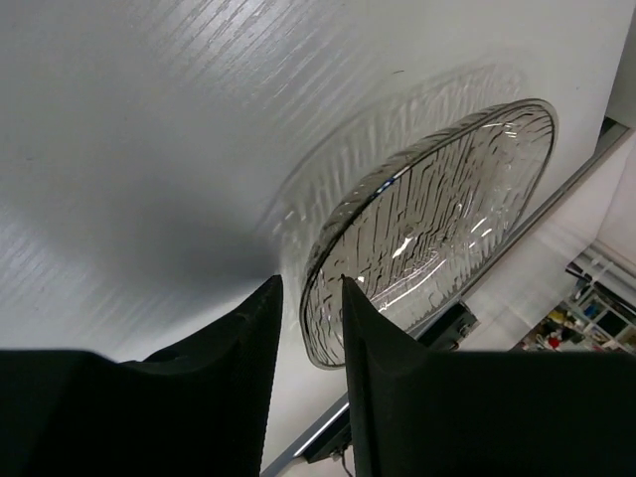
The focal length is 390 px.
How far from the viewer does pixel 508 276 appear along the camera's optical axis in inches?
14.49

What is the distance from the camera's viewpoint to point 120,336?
0.405 ft

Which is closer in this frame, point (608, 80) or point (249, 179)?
point (249, 179)

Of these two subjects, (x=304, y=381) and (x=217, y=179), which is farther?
(x=304, y=381)

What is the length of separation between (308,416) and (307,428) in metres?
0.027

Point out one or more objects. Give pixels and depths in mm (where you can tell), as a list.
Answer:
- table [150,119]: 86 mm
- clear plate [437,220]

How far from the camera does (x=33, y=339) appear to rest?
10.5 centimetres

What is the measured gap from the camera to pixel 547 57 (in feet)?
0.547

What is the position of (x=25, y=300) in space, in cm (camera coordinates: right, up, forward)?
(-7.5, -1.6, 9.6)

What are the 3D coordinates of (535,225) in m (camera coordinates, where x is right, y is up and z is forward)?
(0.169, 0.009, 0.315)

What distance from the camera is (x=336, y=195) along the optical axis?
14.1cm

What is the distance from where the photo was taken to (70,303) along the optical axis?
0.342 ft

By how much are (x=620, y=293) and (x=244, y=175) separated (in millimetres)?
573

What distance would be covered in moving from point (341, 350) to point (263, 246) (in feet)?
0.308

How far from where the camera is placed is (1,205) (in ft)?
0.260

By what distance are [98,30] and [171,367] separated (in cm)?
6.2

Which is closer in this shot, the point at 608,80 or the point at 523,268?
the point at 608,80

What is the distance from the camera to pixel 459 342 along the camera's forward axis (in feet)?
1.277
